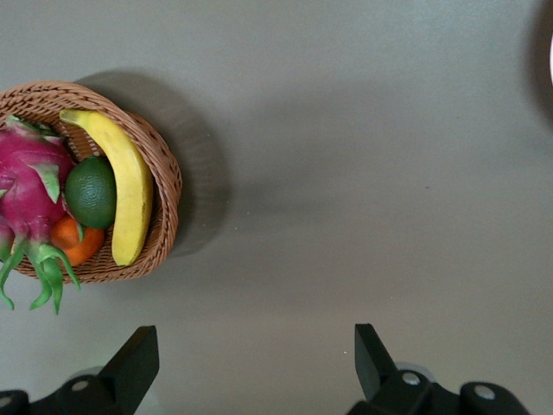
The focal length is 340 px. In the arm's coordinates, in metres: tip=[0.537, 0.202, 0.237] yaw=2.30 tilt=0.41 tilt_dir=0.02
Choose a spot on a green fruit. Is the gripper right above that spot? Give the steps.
Green fruit: at (91, 190)
Where the gripper would land: (323, 176)
Offset right in the picture ≈ -0.251 m
Offset up in the picture ≈ -0.011 m
Picture right, in the arm's axes = (cos(yaw), sin(yaw)) = (cos(2.30), sin(2.30)) = (-0.666, 0.746)
Picture up, in the arm's axes = (-sin(yaw), cos(yaw)) = (-0.746, -0.666)
Move = offset right · picture right + offset up · picture up = -0.251 · (-0.666, 0.746) + (-0.011) · (-0.746, -0.666) = (0.175, -0.180) m
New position = tip + move = (0.537, 0.202) + (0.175, -0.180) = (0.712, 0.022) m
Distance to move = √(0.175² + (-0.180)²) = 0.251 m
Lined up (within 0.02 m)? 0.251 ≥ 0.02, so no
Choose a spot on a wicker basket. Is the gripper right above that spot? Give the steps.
Wicker basket: at (37, 101)
Where the gripper would land: (323, 176)
Offset right in the picture ≈ -0.304 m
Offset up in the picture ≈ 0.084 m
Picture right, in the arm's axes = (cos(yaw), sin(yaw)) = (cos(2.30), sin(2.30)) = (-0.666, 0.746)
Picture up, in the arm's axes = (-sin(yaw), cos(yaw)) = (-0.746, -0.666)
Move = offset right · picture right + offset up · picture up = -0.304 · (-0.666, 0.746) + 0.084 · (-0.746, -0.666) = (0.140, -0.283) m
New position = tip + move = (0.537, 0.202) + (0.140, -0.283) = (0.677, -0.081) m
Distance to move = √(0.140² + (-0.283)²) = 0.316 m
Lined up (within 0.02 m)? 0.316 ≥ 0.02, so no
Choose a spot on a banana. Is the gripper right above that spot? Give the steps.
Banana: at (131, 170)
Where the gripper would land: (323, 176)
Offset right in the picture ≈ -0.207 m
Offset up in the picture ≈ 0.010 m
Picture right, in the arm's axes = (cos(yaw), sin(yaw)) = (cos(2.30), sin(2.30)) = (-0.666, 0.746)
Picture up, in the arm's axes = (-sin(yaw), cos(yaw)) = (-0.746, -0.666)
Move = offset right · picture right + offset up · picture up = -0.207 · (-0.666, 0.746) + 0.010 · (-0.746, -0.666) = (0.130, -0.161) m
New position = tip + move = (0.537, 0.202) + (0.130, -0.161) = (0.667, 0.041) m
Distance to move = √(0.130² + (-0.161)²) = 0.207 m
Lined up (within 0.02 m)? 0.207 ≥ 0.02, so no
